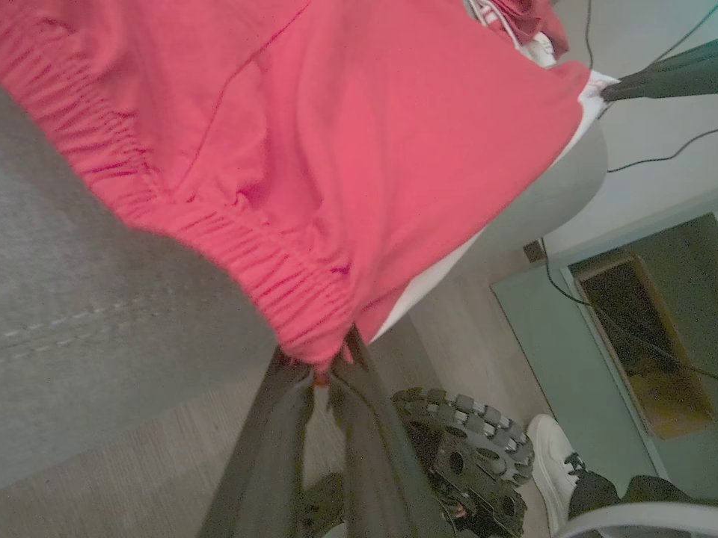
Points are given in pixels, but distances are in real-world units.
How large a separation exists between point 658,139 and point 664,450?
0.594 m

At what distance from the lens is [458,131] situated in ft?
0.664

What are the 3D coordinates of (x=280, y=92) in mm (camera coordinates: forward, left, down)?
(143, 31, -71)

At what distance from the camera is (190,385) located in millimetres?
165

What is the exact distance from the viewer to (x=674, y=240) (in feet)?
2.121

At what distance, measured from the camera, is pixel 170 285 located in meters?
0.135

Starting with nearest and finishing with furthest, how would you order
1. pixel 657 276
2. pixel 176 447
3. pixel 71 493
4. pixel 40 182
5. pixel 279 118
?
pixel 40 182, pixel 279 118, pixel 71 493, pixel 176 447, pixel 657 276

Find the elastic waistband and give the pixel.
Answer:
(260, 262)

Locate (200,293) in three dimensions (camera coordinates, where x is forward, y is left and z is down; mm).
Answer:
(144, 65, 10)

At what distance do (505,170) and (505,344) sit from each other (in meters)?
0.762

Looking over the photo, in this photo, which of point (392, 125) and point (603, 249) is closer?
point (392, 125)

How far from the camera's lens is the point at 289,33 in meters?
0.161

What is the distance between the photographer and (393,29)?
0.688 ft

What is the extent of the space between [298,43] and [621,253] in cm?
74.9

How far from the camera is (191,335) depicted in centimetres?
14.5

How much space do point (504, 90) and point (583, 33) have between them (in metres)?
0.752

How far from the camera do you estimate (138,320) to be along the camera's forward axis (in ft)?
0.421

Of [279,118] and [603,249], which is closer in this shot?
[279,118]
